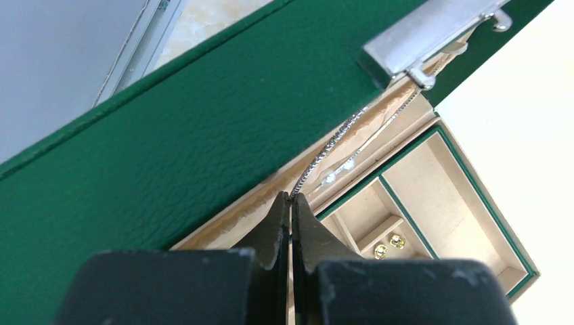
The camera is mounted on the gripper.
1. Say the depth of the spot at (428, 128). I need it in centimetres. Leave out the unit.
23.7
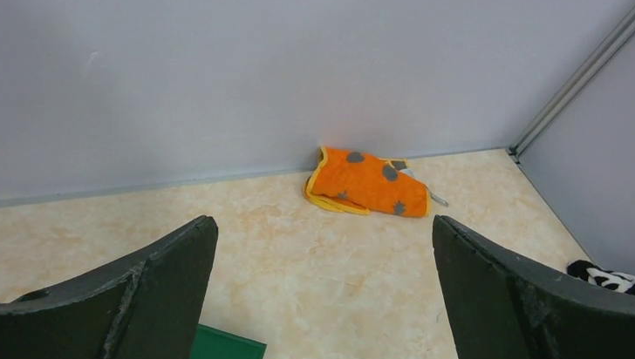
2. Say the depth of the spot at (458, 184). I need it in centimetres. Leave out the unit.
84.9
